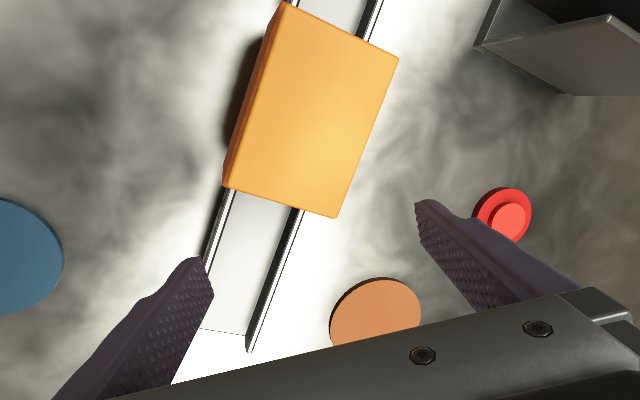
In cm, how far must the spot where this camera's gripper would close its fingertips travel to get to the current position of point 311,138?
5.9

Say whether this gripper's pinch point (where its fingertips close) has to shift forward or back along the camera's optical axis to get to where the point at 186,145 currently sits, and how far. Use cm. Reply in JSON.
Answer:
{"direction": "forward", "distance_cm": 7.0}

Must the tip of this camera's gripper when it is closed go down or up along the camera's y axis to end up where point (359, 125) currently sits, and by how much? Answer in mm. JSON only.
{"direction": "up", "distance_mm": 67}

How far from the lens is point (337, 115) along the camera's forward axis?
19.1cm

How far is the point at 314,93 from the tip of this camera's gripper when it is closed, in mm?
81

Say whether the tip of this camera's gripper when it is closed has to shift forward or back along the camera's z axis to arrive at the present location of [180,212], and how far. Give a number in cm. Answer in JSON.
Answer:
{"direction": "forward", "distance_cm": 8.2}

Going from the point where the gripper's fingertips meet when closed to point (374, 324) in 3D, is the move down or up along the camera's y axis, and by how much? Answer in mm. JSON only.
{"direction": "down", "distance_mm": 90}

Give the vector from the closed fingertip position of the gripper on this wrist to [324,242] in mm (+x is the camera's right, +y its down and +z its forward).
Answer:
(8, 10, 118)

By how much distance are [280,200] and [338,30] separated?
9.3cm

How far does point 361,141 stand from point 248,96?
0.220 ft

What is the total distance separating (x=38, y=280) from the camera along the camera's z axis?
250mm

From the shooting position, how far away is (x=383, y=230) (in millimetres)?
313

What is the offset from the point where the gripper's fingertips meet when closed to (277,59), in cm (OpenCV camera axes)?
(-1.7, -9.5, -0.8)

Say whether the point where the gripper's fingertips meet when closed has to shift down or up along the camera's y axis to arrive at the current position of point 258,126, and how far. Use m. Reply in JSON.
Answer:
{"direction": "up", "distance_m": 0.064}

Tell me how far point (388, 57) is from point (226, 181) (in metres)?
0.109

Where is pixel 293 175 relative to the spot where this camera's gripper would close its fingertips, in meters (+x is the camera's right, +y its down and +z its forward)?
(-0.010, -0.039, 0.011)

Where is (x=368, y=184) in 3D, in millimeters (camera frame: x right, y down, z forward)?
(40, -13, 297)

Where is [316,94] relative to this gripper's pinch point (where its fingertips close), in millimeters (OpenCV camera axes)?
(2, -81, 2)

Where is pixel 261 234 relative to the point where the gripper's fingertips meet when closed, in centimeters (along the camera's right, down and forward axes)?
(-4.0, 0.0, 8.7)

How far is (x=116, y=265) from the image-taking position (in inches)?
10.45
